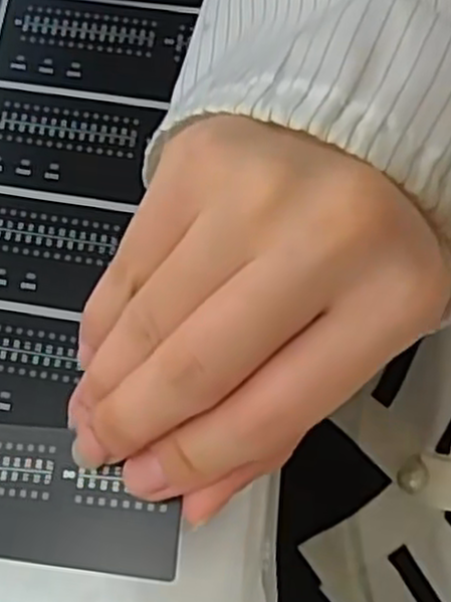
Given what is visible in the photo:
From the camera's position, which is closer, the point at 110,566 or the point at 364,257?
the point at 364,257

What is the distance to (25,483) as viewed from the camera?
21.3 centimetres

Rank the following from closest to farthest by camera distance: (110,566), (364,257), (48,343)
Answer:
(364,257) → (110,566) → (48,343)

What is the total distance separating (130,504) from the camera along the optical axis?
204 mm

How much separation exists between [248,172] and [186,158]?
1.8cm

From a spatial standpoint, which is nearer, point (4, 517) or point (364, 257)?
point (364, 257)

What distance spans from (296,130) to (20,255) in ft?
0.36

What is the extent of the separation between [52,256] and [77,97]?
2.27 inches

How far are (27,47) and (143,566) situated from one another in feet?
0.58

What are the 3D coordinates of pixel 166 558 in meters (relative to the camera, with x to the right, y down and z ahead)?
(-0.016, 0.065, 0.197)

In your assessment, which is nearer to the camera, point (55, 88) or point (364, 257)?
point (364, 257)

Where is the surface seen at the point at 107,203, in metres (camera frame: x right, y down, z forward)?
(-0.040, -0.033, 0.250)

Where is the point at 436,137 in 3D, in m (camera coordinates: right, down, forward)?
(0.049, -0.039, 0.183)

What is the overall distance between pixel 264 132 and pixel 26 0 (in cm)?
13.6

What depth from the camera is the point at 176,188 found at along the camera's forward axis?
180mm

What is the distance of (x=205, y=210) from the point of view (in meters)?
0.17

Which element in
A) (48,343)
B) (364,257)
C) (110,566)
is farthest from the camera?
(48,343)

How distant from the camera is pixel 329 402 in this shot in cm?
17.4

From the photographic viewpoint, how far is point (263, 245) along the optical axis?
0.17m

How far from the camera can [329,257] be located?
16.2 cm

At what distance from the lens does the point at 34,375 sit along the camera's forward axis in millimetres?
237

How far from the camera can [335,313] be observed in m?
0.17

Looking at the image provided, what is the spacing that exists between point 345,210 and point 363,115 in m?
0.03
